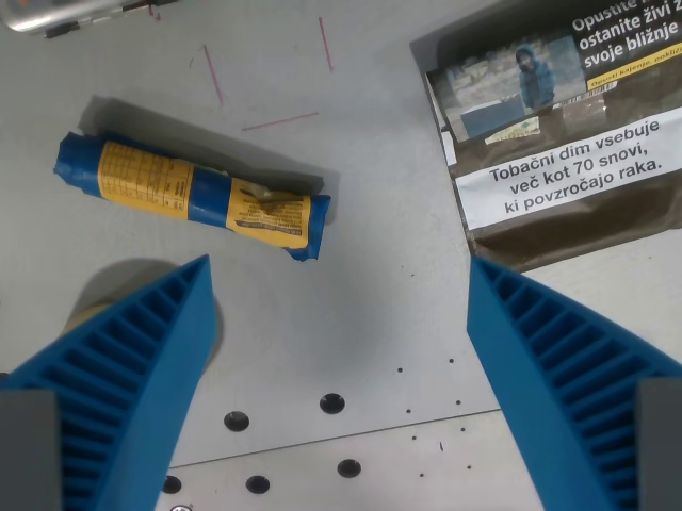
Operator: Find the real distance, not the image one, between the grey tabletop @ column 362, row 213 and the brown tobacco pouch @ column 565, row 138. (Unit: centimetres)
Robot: About 12.5 cm, straight-line.
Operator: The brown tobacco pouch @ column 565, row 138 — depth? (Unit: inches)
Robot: 14.8 in from the camera.
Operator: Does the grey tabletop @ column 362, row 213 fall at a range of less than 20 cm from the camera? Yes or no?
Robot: no
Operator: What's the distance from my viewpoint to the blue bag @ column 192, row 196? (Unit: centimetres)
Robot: Close to 35.6 cm.
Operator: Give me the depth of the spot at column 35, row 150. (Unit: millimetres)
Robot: Roughly 377 mm from the viewpoint.
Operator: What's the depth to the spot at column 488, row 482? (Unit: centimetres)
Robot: Around 49.3 cm.
